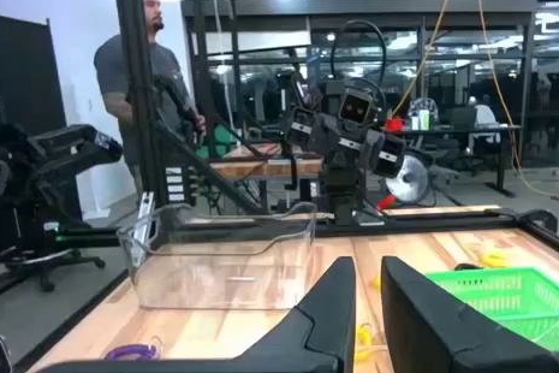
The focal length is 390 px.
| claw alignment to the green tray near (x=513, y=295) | Right by 20 centimeters, down by 21 centimeters. |
